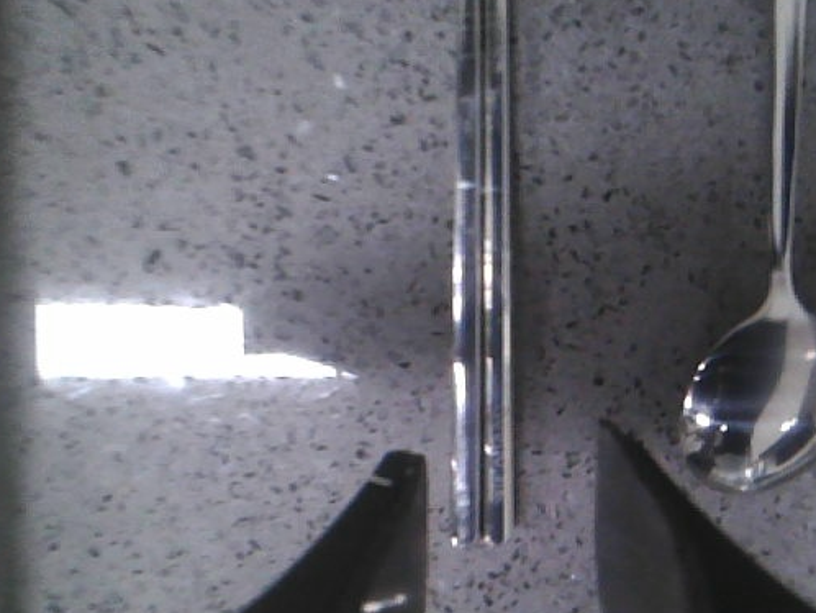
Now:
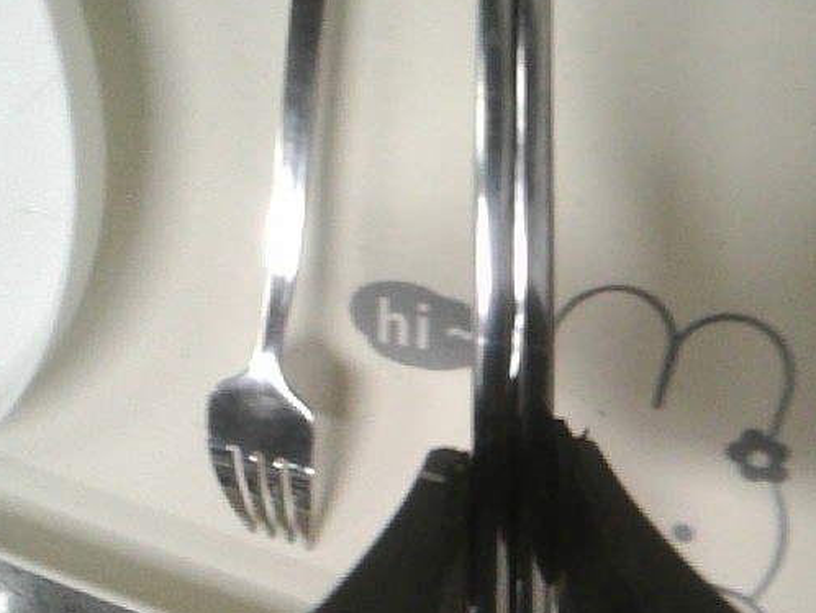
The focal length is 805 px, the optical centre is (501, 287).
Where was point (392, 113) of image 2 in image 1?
out of view
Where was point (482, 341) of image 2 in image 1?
moved
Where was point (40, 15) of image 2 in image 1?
out of view
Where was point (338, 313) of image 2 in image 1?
out of view
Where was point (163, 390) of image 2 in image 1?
out of view
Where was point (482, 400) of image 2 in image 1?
moved
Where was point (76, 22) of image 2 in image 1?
out of view
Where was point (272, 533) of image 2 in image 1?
out of view
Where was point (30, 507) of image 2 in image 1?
out of view
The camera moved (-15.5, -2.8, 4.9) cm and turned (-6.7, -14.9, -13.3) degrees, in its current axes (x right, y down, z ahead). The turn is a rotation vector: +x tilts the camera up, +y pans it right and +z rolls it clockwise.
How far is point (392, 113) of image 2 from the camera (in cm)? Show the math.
Same point in image 1: out of view, so can't triangulate
Depth ≈ 15.8 cm
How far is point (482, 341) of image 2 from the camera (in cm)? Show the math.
Same point in image 1: it moved, so can't triangulate
Depth ≈ 11.5 cm
